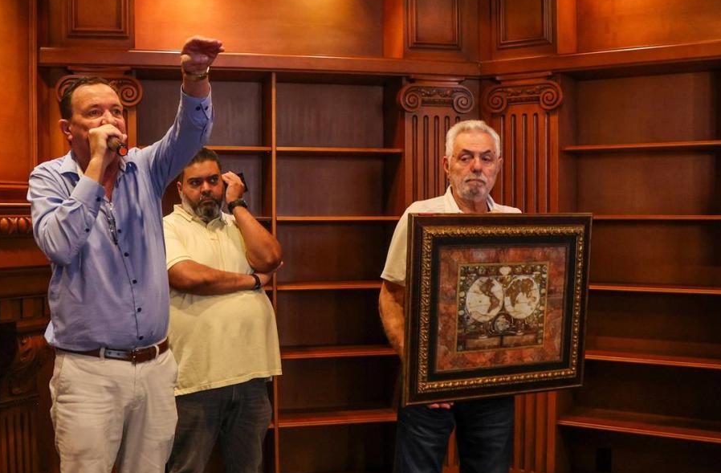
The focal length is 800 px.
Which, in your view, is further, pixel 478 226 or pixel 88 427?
pixel 478 226

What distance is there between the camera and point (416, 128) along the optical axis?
3930 millimetres

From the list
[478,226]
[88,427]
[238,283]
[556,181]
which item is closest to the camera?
[88,427]

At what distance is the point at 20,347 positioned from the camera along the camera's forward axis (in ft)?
10.5

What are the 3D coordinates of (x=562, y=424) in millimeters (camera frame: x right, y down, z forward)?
(986, 918, 3893)

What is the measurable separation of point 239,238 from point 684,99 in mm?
2302

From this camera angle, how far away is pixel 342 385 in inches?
166

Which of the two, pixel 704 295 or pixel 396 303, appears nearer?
pixel 396 303

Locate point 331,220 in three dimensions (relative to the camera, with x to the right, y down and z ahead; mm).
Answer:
(-141, -79, 3929)

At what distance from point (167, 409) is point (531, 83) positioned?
2.55 m

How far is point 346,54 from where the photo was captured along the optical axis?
4.21m

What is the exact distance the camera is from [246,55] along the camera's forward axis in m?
3.75

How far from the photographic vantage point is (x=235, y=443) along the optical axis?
3022mm

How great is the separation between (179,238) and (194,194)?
0.18 metres

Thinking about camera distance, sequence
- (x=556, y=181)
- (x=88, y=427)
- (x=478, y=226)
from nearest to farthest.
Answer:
(x=88, y=427) → (x=478, y=226) → (x=556, y=181)

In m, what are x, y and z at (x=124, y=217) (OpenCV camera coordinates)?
(-0.60, -0.05, 2.02)

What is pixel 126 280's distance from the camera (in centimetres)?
200

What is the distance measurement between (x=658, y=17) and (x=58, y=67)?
2.89 meters

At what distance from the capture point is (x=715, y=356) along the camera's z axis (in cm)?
385

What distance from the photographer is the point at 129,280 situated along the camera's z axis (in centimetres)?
200

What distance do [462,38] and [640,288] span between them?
1508 mm

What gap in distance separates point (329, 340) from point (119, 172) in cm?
230
